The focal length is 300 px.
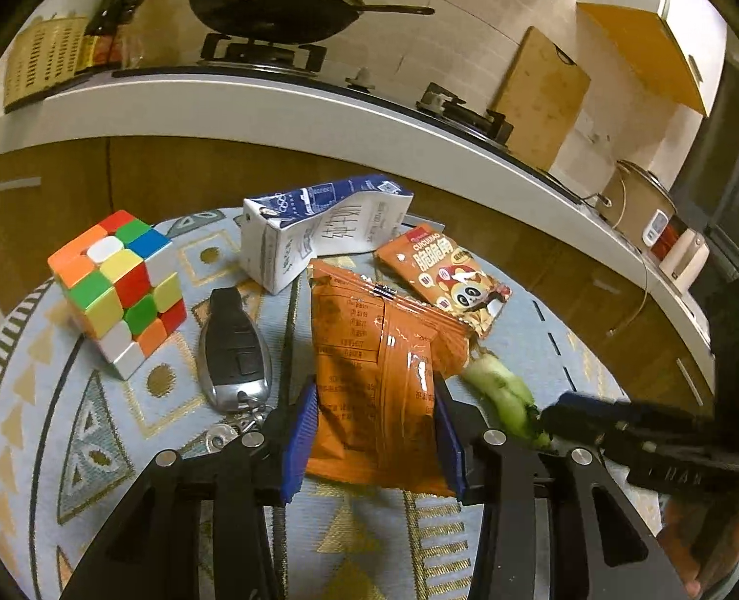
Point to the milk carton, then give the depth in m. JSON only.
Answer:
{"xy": [327, 228], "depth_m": 0.212}

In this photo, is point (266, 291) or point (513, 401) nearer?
point (513, 401)

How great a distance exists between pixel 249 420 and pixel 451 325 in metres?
0.103

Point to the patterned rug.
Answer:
[107, 448]

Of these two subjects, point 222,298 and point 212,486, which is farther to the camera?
point 222,298

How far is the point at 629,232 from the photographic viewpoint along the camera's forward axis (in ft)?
2.132

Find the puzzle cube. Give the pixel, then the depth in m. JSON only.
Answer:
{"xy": [119, 292], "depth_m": 0.093}

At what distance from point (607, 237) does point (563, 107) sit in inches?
27.42

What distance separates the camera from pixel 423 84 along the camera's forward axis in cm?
66.5

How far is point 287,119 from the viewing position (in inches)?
8.06

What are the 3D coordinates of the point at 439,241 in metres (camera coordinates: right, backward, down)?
(0.061, -0.257, -0.052)

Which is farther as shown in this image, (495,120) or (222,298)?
(495,120)

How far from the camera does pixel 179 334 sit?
142mm

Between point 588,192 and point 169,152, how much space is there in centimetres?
138.1

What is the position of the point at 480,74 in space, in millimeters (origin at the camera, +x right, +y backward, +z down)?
(315, -644, -657)

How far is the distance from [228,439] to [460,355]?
111 mm

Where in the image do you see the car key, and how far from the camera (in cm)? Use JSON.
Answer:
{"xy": [234, 351], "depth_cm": 13.6}

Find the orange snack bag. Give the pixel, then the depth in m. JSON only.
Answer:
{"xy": [376, 375], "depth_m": 0.103}

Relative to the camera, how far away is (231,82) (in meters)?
0.173

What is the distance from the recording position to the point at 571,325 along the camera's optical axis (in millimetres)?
559

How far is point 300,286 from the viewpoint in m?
0.198

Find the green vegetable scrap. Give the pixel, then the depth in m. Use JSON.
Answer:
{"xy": [503, 390], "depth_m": 0.164}

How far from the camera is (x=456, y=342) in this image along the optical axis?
128 millimetres
